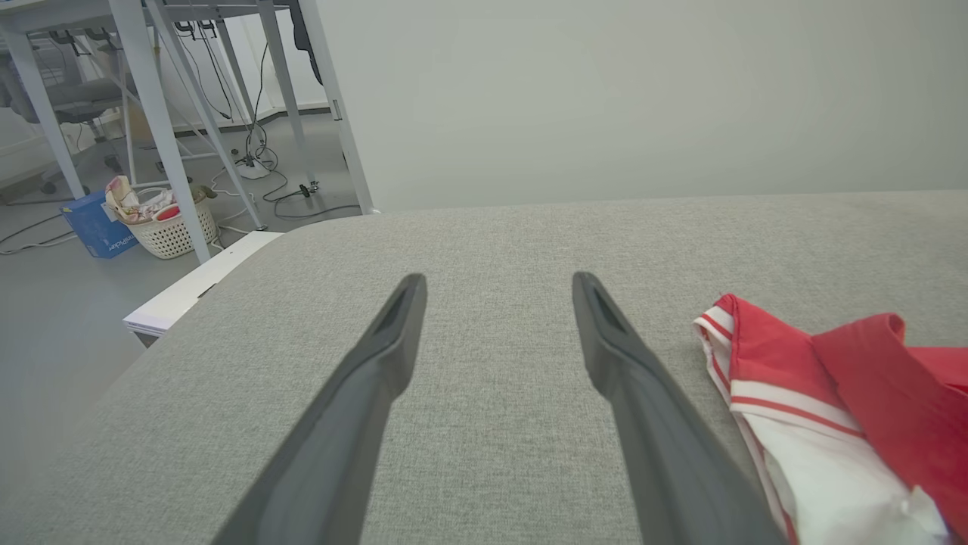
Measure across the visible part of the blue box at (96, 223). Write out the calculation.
Physical size ≈ 21.7 cm
Opposite edges: (80, 199), (117, 253)
Size in pixels = √((117 − 80)² + (253 − 199)²) = 65 px
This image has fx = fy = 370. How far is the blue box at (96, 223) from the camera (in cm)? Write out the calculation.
Distance = focal length × physical size ÷ size in pixels = 370 × 21.7 ÷ 65 = 123.5 cm
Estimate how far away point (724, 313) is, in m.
0.211
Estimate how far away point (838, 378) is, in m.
0.180
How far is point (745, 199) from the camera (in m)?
0.422
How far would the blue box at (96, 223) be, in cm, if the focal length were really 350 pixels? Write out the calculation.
Distance = focal length × physical size ÷ size in pixels = 350 × 21.7 ÷ 65 = 116.8 cm
